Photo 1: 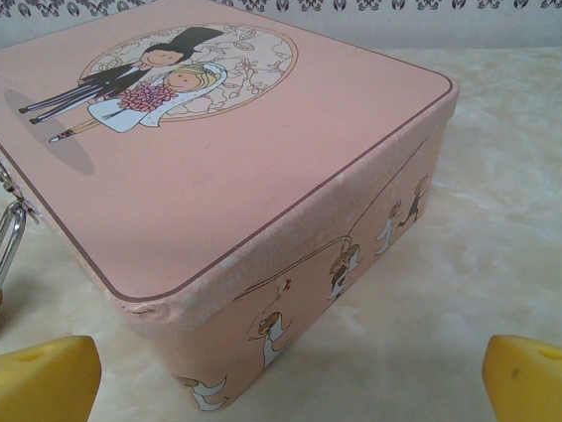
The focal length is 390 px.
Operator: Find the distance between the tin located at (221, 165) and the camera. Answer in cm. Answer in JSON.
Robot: {"estimate_cm": 15.1}
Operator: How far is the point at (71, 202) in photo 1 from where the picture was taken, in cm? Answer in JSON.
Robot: {"estimate_cm": 14.1}
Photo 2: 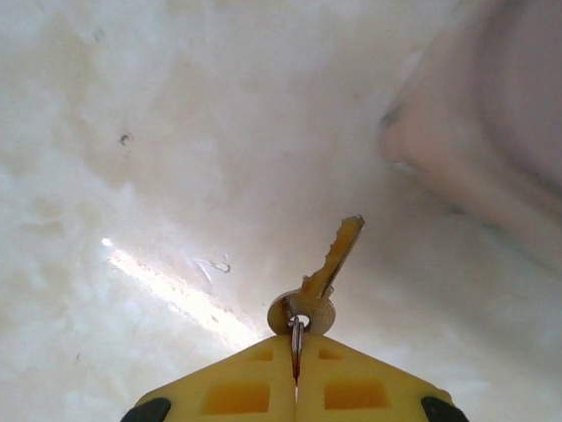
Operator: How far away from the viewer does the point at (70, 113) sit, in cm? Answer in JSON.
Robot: {"estimate_cm": 14.1}
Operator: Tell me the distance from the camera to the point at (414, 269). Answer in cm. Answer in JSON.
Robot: {"estimate_cm": 13.6}
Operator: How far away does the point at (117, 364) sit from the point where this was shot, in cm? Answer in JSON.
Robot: {"estimate_cm": 15.2}
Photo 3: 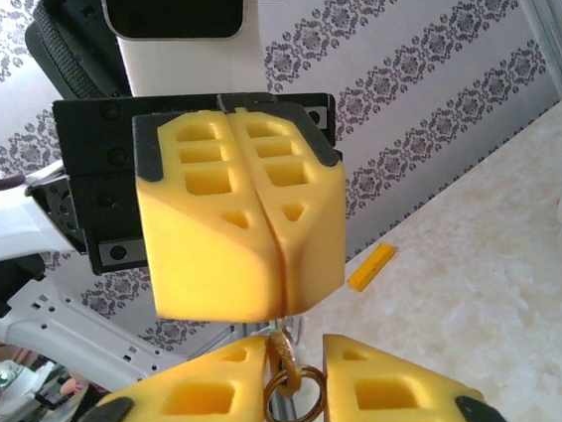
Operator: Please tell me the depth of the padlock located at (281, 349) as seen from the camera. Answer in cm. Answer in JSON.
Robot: {"estimate_cm": 9.0}
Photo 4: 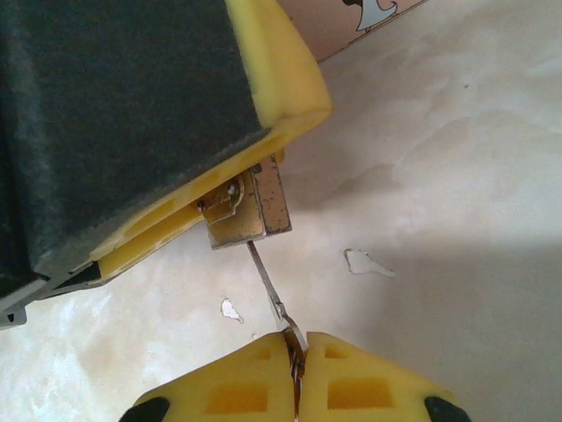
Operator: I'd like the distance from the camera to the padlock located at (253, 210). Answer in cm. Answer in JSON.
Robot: {"estimate_cm": 9.0}
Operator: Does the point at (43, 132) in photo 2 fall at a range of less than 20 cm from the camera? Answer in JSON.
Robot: {"estimate": true}
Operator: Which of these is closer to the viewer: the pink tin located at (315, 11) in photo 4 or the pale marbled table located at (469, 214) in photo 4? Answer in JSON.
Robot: {"estimate": "pale marbled table"}
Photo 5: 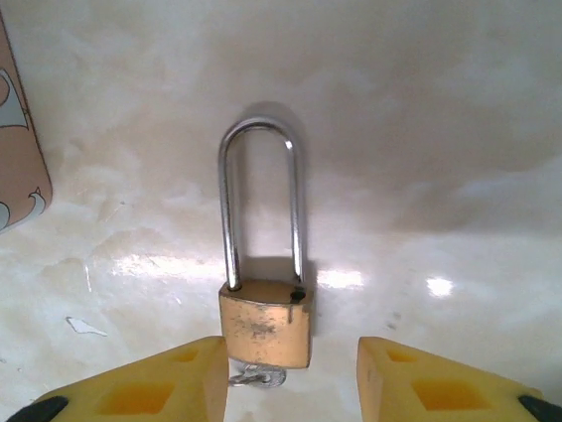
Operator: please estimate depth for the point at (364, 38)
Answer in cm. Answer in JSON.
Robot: {"estimate_cm": 10.1}
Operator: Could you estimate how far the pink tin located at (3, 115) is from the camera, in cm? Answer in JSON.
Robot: {"estimate_cm": 11.5}
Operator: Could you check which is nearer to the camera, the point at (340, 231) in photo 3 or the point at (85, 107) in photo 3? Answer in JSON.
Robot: {"estimate": "point at (340, 231) in photo 3"}
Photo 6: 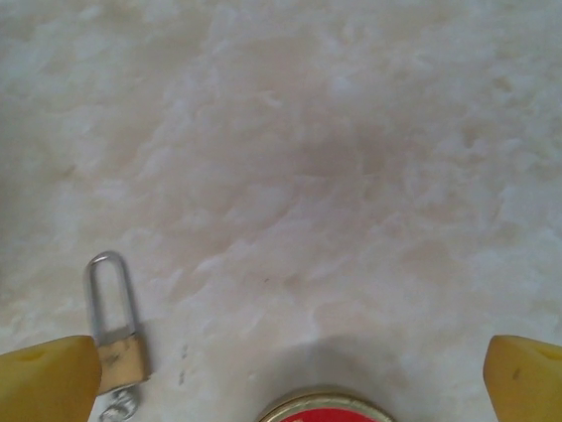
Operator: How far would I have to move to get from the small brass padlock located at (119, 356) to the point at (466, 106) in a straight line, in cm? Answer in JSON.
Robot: {"estimate_cm": 26.6}
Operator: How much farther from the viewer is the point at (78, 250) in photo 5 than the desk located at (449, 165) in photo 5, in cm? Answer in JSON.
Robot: {"estimate_cm": 3.2}
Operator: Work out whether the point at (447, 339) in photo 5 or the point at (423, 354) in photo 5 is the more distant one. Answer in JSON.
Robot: {"estimate": "point at (447, 339) in photo 5"}
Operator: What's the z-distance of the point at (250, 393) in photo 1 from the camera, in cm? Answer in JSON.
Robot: {"estimate_cm": 17.2}
